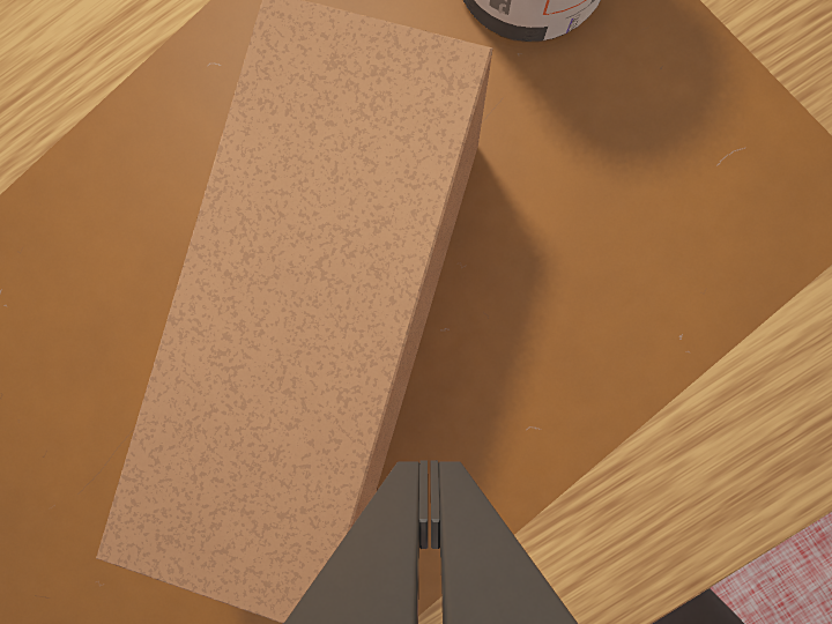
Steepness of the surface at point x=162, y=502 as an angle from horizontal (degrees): 0 deg
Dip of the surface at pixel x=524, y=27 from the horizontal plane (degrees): 90 deg
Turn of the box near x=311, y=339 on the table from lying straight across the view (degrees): 73 deg
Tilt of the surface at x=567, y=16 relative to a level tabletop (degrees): 90 deg
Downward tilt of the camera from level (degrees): 86 deg
